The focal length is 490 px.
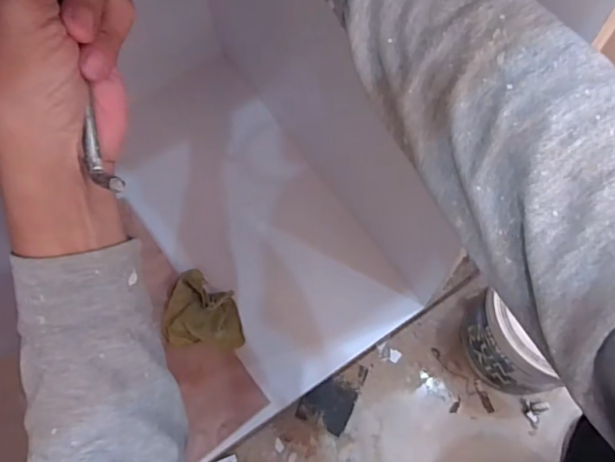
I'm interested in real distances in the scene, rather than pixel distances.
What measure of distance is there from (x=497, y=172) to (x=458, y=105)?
3.6 cm

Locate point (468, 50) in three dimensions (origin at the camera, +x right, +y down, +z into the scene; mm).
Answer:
(72, -81, 218)

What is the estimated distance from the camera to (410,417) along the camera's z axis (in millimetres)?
742

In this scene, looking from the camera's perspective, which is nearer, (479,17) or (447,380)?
(479,17)

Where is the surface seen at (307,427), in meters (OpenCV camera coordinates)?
(-0.001, 0.299, 0.741)

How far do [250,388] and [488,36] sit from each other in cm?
56.5

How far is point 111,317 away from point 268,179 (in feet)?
1.815

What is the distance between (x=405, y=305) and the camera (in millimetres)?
698

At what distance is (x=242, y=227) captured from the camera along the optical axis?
2.550ft

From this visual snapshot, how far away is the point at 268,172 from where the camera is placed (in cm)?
81.3

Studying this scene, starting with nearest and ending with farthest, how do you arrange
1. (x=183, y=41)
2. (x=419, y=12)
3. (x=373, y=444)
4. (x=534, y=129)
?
1. (x=534, y=129)
2. (x=419, y=12)
3. (x=373, y=444)
4. (x=183, y=41)

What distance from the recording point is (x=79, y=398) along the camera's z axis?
0.889 feet

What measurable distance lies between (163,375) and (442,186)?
20.8 cm

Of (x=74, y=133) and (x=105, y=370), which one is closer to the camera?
(x=74, y=133)

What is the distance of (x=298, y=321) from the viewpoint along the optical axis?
2.323 feet

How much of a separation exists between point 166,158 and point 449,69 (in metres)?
0.742

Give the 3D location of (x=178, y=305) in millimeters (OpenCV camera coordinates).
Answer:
(-182, 105, 687)

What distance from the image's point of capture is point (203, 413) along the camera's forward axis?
65.0 centimetres

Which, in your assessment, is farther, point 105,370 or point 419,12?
point 105,370

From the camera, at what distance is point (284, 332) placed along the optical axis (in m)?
0.703

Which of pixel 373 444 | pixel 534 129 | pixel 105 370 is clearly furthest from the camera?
pixel 373 444

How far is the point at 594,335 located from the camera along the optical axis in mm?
199

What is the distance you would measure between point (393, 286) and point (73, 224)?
527mm
